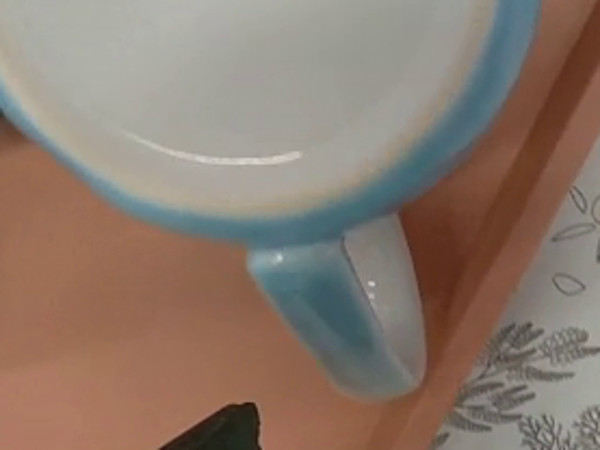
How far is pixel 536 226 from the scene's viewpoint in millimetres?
181

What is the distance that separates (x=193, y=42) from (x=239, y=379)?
12.4cm

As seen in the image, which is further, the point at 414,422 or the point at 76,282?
the point at 76,282

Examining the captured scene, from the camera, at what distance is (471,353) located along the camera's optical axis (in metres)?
0.19

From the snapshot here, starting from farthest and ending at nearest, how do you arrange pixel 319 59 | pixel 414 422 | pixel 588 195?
pixel 588 195 > pixel 414 422 > pixel 319 59

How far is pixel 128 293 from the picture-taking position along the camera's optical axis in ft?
0.73

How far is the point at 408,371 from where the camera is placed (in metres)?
0.17

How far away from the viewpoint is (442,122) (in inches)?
4.52

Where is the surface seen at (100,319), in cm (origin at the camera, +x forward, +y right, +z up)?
(22.5, -5.0, -2.4)

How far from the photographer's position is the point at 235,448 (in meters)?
0.13

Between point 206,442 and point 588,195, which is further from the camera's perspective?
point 588,195

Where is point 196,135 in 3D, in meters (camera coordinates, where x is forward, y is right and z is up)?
(0.119, -0.013, 0.012)

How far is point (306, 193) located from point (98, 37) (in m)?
0.03

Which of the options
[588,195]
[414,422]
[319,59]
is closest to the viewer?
[319,59]

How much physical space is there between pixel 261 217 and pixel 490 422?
0.14m

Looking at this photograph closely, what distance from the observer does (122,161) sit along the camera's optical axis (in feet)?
0.40

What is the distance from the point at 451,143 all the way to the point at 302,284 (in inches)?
1.27

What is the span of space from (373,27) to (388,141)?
1.5 centimetres

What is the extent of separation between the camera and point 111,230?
8.68 inches

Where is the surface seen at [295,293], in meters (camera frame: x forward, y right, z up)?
(0.134, 0.000, -0.011)

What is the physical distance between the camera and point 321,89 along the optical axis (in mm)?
114

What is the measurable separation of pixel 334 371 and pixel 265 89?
0.202ft

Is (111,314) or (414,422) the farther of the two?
(111,314)
